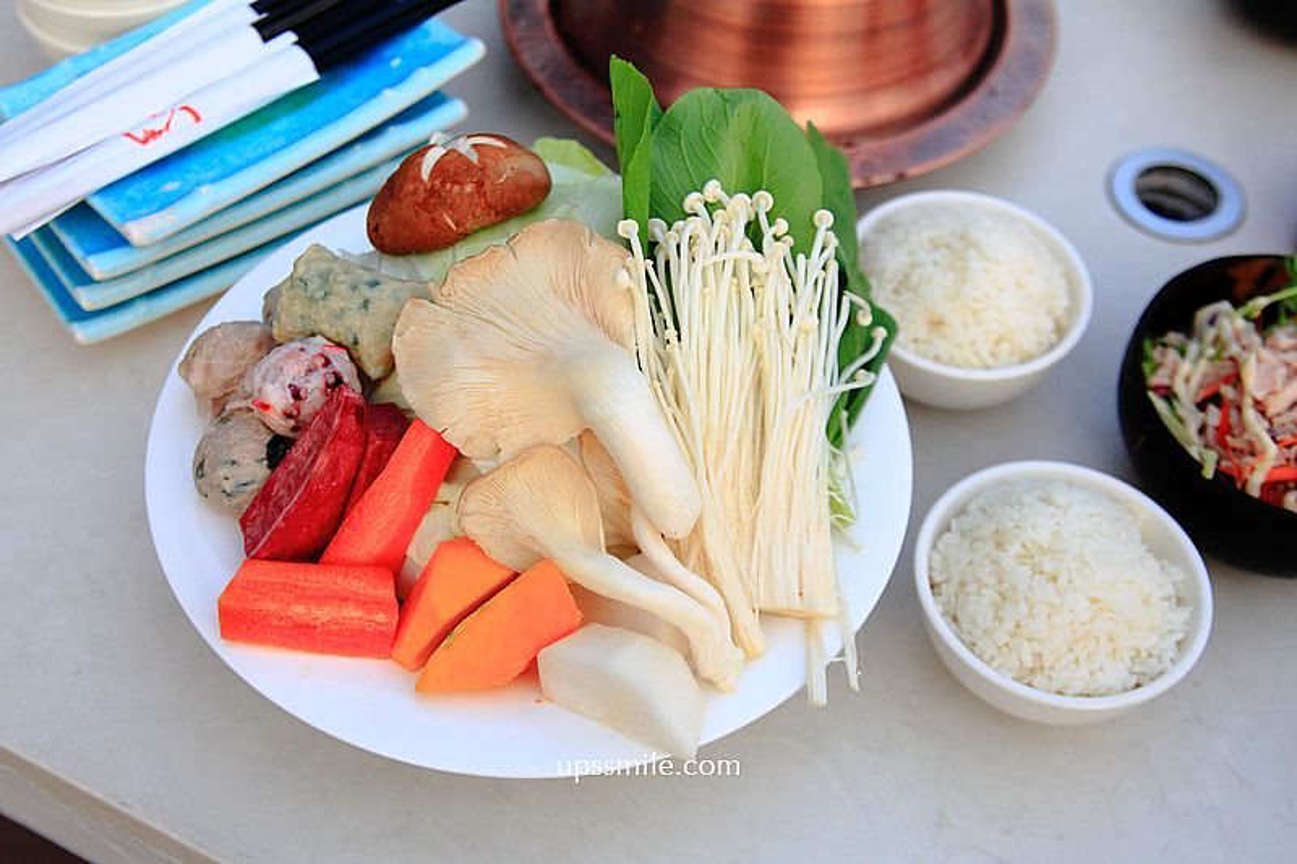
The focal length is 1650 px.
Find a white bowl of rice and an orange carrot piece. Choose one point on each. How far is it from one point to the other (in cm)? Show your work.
White bowl of rice: at (1061, 592), depth ≈ 62.2 cm
Orange carrot piece: at (310, 608), depth ≈ 56.9 cm
Difference in the image plane ≈ 27.3 cm
Depth difference = 62.2 − 56.9 = 5.3 cm
Distance = √(difference in the image plane² + depth difference²) = √(27.3² + 5.3²) = 27.8 cm
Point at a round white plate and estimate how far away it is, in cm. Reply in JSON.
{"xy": [501, 712], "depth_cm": 56.4}
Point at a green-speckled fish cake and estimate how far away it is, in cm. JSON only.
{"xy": [344, 307], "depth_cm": 62.5}
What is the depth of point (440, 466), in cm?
60.1
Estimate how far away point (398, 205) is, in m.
0.651
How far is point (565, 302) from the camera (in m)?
0.584
